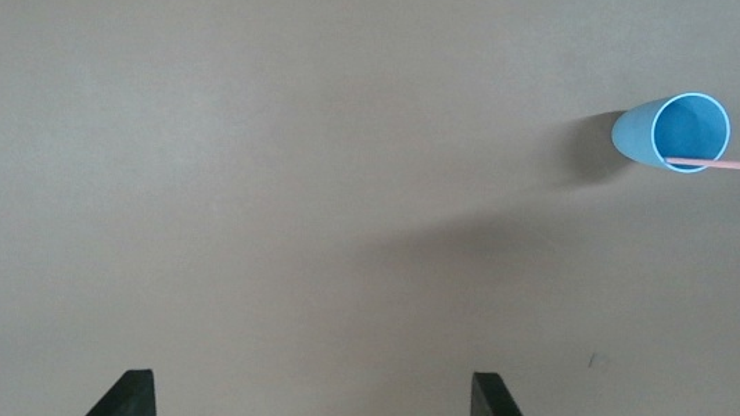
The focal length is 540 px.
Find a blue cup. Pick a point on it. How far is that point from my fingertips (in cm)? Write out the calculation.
Where the fingertips would meet: pixel (312, 404), depth: about 16.4 cm
Blue cup: pixel (685, 125), depth: about 56.1 cm
Ahead = object depth - fingertip depth = 56.1 - 16.4 = 39.7 cm
Right of the fingertips: about 36.7 cm
Down from the fingertips: about -14.2 cm
Total distance = sqrt(ahead^2 + right^2 + down^2) = sqrt(39.7^2 + 36.7^2 + (-14.2)^2) = 55.9 cm
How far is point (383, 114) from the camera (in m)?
0.61
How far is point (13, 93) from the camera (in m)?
0.60
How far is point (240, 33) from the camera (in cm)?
60.0
